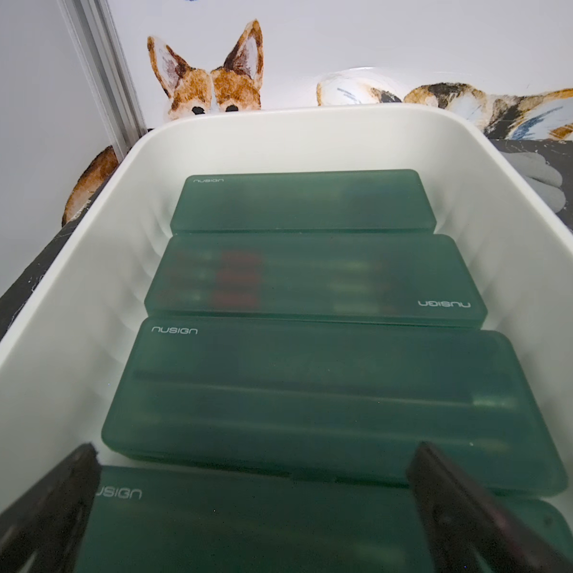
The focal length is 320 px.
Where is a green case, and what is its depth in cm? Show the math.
Pixel: (350, 277)
Opposite edges: (157, 269), (473, 281)
Apparent span = √((473 - 157)² + (281 - 269)²) = 316 px
Actual span ≈ 19.3 cm
Depth = focal length · actual span / apparent span = 320 · 19.3 / 316 = 19.5 cm
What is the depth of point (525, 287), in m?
0.160
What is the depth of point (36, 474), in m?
0.144
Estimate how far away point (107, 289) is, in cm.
19.5
